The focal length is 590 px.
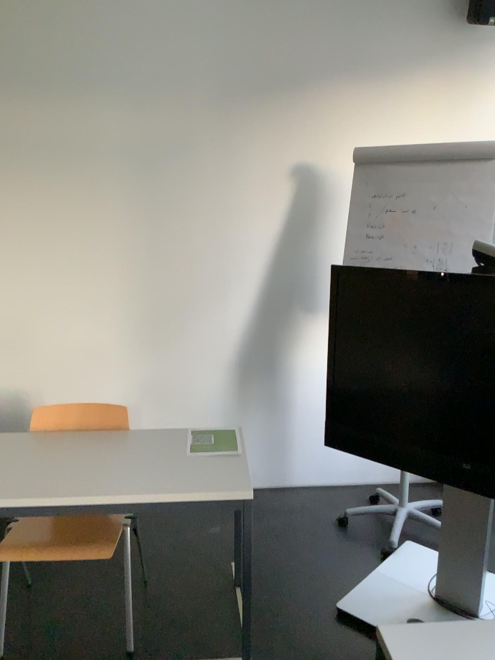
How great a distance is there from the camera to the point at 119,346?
326 cm

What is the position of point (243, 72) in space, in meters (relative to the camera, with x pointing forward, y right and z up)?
(3.07, -0.02, 1.34)

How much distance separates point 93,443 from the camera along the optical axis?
7.63 feet

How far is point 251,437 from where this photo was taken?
346 centimetres

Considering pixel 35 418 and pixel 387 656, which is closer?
pixel 387 656

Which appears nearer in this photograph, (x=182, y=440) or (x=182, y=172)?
(x=182, y=440)

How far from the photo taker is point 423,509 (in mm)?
3110

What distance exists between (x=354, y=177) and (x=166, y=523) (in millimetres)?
2046

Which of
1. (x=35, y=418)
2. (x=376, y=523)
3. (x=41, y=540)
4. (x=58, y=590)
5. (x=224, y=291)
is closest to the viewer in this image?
(x=41, y=540)

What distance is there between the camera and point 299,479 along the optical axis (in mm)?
3518

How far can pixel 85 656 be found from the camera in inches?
86.1

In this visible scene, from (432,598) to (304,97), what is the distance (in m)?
2.49

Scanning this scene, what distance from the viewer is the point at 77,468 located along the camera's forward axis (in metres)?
2.08

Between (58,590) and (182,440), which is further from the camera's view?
(58,590)

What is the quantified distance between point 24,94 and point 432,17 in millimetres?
2152

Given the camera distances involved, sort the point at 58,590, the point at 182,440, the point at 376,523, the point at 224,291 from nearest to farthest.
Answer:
1. the point at 182,440
2. the point at 58,590
3. the point at 376,523
4. the point at 224,291

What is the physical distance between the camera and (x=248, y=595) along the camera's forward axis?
6.82ft

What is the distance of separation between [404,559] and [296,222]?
180 centimetres

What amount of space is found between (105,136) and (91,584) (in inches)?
85.5

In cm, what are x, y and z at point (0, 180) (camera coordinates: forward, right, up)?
(302, -127, 77)

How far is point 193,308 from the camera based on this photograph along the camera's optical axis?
3.28m

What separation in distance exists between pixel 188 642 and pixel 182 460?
72 cm

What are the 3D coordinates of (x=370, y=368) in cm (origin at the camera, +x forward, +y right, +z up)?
(252, 53, -16)
